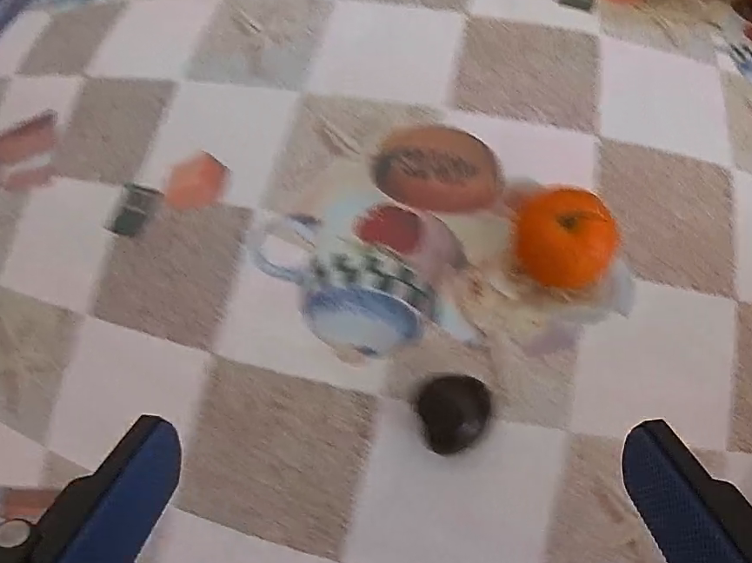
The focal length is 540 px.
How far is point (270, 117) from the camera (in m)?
0.230
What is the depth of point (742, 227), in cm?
19.5
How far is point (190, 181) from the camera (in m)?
0.221
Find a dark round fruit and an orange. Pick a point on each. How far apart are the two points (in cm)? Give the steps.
Dark round fruit: pixel (453, 406), depth ≈ 16.4 cm
Orange: pixel (563, 229), depth ≈ 17.1 cm
Gap across the image ≈ 6.8 cm
Depth gap = 17.1 - 16.4 = 0.7 cm
Total distance = sqrt(gap across the image^2 + depth gap^2) = sqrt(6.8^2 + 0.7^2) = 6.8 cm
